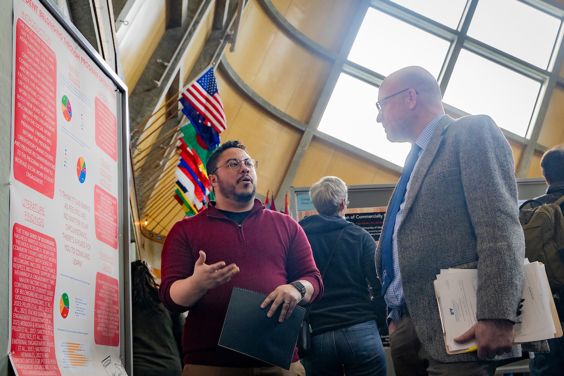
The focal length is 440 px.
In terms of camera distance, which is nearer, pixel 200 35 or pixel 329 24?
pixel 200 35

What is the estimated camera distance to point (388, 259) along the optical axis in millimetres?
1727

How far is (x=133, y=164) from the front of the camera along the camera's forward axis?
184 inches

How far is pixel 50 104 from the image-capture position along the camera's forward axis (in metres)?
1.24

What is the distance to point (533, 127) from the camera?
10.6 meters

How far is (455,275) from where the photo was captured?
141 centimetres

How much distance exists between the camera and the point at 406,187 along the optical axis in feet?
5.79

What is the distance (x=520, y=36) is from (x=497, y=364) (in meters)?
11.7

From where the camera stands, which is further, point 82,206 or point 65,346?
point 82,206

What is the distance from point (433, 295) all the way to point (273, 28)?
347 inches

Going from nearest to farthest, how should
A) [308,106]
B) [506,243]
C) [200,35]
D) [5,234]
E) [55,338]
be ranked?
[5,234], [55,338], [506,243], [200,35], [308,106]

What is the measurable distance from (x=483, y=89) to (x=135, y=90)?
898cm

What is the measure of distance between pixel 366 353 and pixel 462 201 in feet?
3.43

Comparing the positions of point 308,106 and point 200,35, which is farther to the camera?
point 308,106

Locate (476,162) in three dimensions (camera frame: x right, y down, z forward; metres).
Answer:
(0.66, -0.09, 1.49)

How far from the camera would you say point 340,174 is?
10539mm

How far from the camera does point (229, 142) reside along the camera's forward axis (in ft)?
7.14

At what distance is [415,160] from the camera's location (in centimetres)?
182

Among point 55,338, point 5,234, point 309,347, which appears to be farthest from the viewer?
point 309,347

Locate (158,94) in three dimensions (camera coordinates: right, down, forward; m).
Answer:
(-1.48, -1.12, 5.27)

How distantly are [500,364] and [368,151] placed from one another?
31.4 feet

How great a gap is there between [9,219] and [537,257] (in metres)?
2.20

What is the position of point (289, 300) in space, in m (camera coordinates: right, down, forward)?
(0.03, 0.41, 1.62)
